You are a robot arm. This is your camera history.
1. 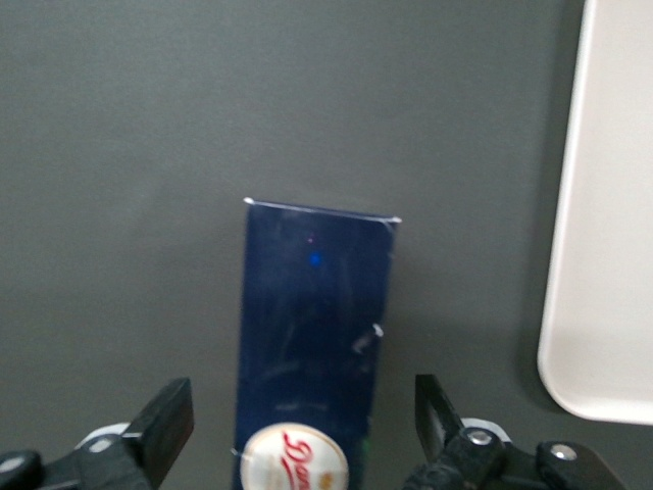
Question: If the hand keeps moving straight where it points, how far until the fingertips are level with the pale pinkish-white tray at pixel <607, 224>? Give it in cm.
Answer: 5.7 cm

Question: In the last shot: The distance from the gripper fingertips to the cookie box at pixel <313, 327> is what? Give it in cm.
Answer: 2.8 cm

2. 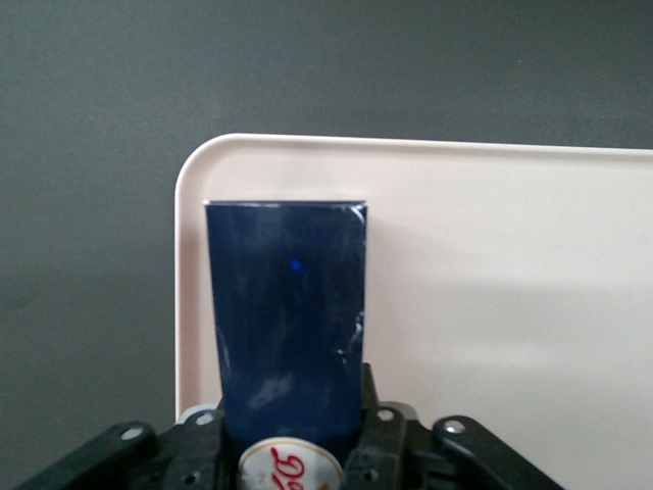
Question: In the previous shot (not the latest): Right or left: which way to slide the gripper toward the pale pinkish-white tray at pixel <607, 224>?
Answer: right

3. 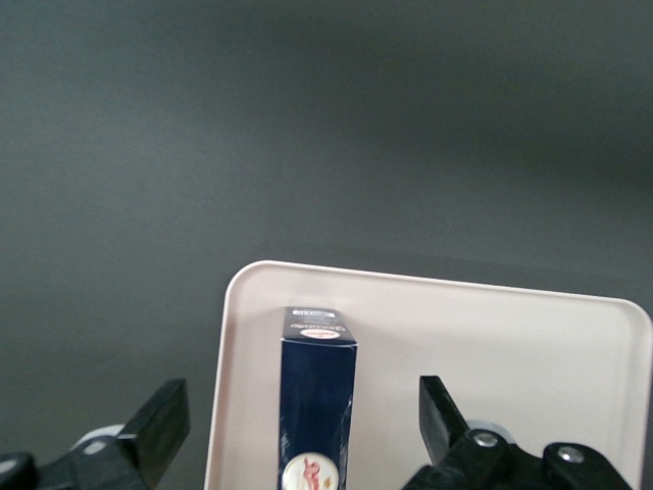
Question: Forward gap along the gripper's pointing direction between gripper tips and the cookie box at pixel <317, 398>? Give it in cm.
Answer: 5.2 cm

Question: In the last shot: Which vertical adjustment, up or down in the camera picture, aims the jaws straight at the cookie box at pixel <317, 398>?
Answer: down

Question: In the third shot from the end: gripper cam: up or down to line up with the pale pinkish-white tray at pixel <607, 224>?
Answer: up

